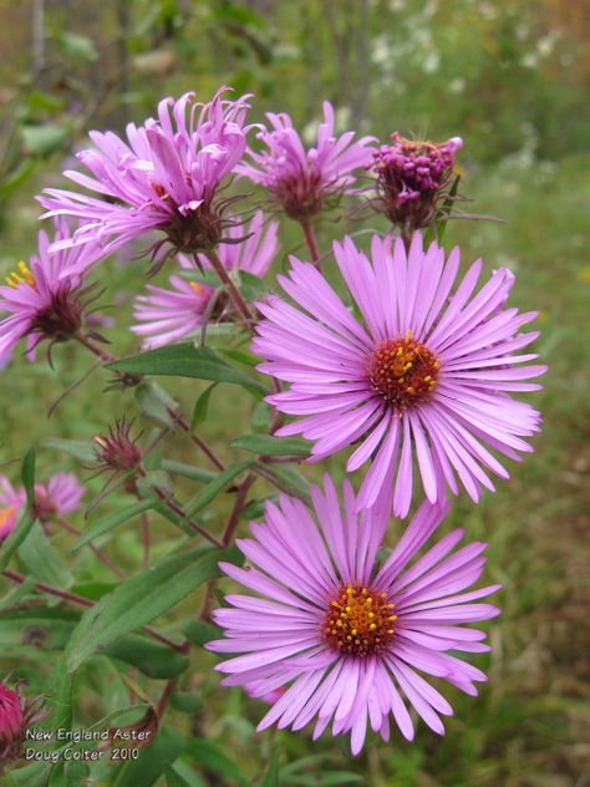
Q1. How far off is the green leaf located at x=143, y=600 from whoever took this picture in millimeters?
A1. 157

Q2. Give me the range from the camera to pixel x=320, y=626. (in millimeters)
A2. 158

Q3. What's the depth of the orange disk floret located at x=403, y=371 in this frame in millimeters?
A3. 153

Q4. How much farther from the viewer is pixel x=191, y=300 than pixel x=318, y=364 in millimeters?
A4. 32

